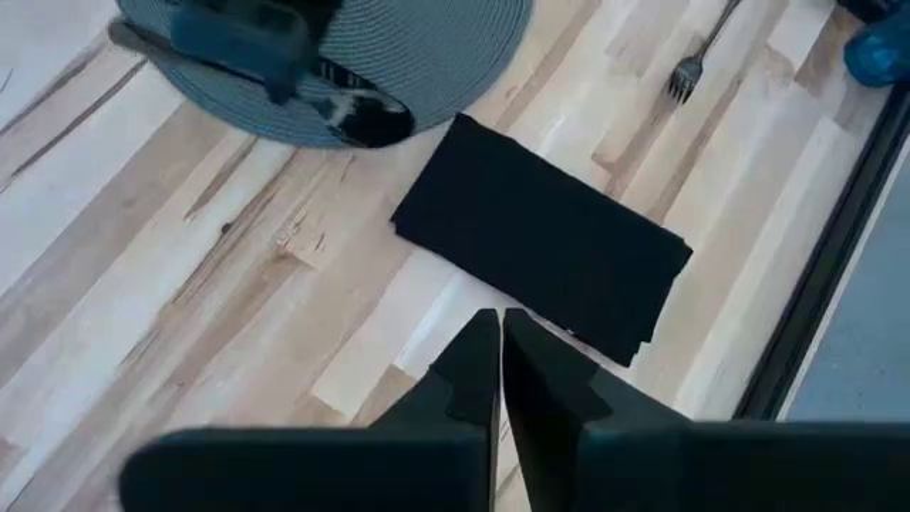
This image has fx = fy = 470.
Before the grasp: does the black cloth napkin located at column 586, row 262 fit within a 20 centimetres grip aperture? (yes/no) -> Yes
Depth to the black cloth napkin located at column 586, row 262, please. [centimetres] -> Approximately 39.7 centimetres.
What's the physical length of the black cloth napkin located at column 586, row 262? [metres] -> About 0.237 metres.
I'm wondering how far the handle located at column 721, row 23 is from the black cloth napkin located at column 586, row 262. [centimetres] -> Estimated: 29.3 centimetres.
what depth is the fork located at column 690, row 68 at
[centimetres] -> 44.5 centimetres, roughly.
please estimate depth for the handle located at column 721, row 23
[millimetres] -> That's 462 millimetres.
